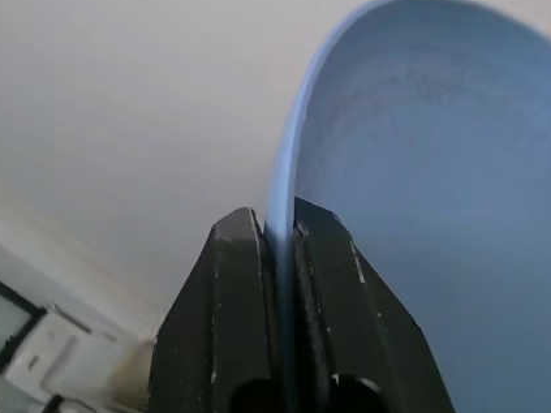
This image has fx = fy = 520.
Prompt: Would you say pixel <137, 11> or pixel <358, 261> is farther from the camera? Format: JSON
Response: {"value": "pixel <137, 11>"}

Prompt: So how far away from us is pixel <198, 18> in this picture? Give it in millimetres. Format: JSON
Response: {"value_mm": 768}

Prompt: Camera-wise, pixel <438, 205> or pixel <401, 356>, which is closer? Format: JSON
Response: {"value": "pixel <401, 356>"}

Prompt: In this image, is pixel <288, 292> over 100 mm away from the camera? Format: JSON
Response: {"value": false}

